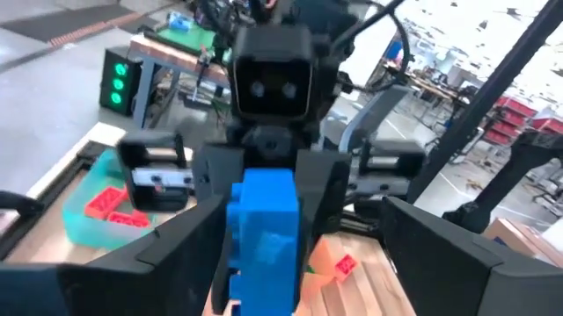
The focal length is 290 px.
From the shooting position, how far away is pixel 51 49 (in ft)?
9.635

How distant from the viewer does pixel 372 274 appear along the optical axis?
65.9 centimetres

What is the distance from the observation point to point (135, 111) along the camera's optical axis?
165.8 centimetres

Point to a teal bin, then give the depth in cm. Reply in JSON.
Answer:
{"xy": [84, 223], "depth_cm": 41.8}

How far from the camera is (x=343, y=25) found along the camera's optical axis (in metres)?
0.232

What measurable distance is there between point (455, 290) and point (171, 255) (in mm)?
68

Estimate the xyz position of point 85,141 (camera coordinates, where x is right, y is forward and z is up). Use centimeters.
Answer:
(-43.4, 62.0, 4.2)

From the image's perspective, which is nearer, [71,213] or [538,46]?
[71,213]

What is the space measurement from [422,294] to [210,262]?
6.3 cm

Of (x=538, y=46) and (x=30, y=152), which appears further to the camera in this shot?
(x=30, y=152)

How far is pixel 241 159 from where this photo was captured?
7.58 inches

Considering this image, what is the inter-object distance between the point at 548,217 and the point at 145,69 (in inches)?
224.14

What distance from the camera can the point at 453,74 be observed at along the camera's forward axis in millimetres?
4836

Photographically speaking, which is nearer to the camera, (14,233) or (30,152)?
(14,233)

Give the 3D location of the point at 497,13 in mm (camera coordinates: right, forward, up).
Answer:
(3278, 4316, 2261)

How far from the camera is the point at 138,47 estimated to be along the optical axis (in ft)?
4.670

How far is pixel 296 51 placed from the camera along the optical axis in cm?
16.7

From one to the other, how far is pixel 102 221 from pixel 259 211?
0.425 m
